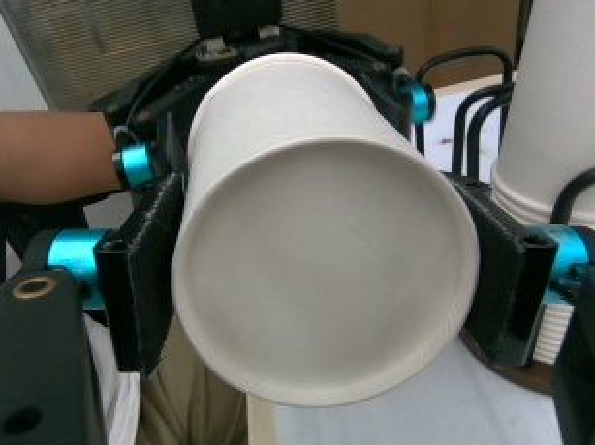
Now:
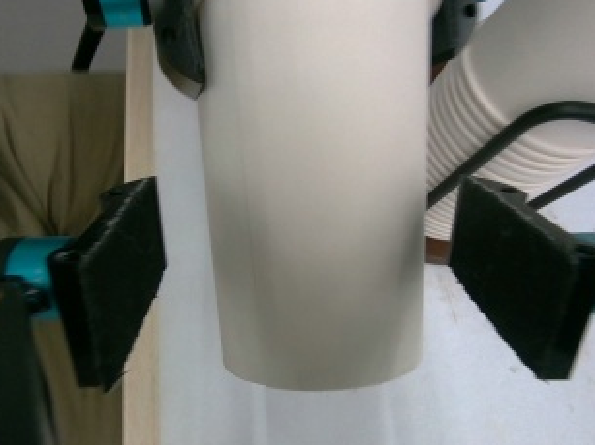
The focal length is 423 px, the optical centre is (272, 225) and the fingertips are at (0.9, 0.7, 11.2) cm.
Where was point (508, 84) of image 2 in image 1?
[534, 178]
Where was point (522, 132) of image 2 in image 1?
[569, 209]
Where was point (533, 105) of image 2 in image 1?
[566, 184]
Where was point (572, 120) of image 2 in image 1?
out of view
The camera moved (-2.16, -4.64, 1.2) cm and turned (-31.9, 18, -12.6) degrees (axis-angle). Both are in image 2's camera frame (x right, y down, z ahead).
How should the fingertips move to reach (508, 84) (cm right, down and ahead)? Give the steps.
Match in image 1: (534, 178)
Lens distortion: small
With the camera's turn undone = (534, 178) rotated by (31.9, -18, 12.6) degrees = (436, -23)
Shift in y = -23 - 84 = -107 px
Pixels from centre = -23 - 225 = -248 px
Depth = (focal length * move down - pixels from centre * move ahead) / shift = (423 * (-4.64) - (-248) * 1.2) / (-107) = (-1962.72 - (-297.6)) / (-107) = -1665.12 / (-107) = 15.6 cm
Right of the camera = (x - centre x) * depth / focal length = (508 - 272) * 15.6 / 423 = 8.7 cm
Down from the camera = (y - centre y) * depth / focal length = (84 - 225) * 15.6 / 423 = -5.2 cm
Offset = (right, down, depth) - fingertips = (8.7, -5.2, 15.6) - (0.9, 0.7, 11.2) = (7.8, -5.9, 4.4) cm
If I closed now, would that point be between the fingertips? no
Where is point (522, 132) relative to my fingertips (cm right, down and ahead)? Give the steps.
Match in image 1: (569, 209)
Lens distortion: small
With the camera's turn undone = (569, 209) rotated by (31.9, -18, 12.6) degrees = (449, 21)
Shift in y = 21 - 132 = -111 px
Pixels from centre = 21 - 225 = -204 px
Depth = (focal length * move down - pixels from centre * move ahead) / shift = (423 * (-4.64) - (-204) * 1.2) / (-111) = (-1962.72 - (-244.8)) / (-111) = -1717.92 / (-111) = 15.5 cm
Right of the camera = (x - centre x) * depth / focal length = (522 - 272) * 15.5 / 423 = 9.2 cm
Down from the camera = (y - centre y) * depth / focal length = (132 - 225) * 15.5 / 423 = -3.4 cm
Offset = (right, down, depth) - fingertips = (9.2, -3.4, 15.5) - (0.9, 0.7, 11.2) = (8.3, -4.1, 4.3) cm
If I closed now, would that point be between the fingertips? no
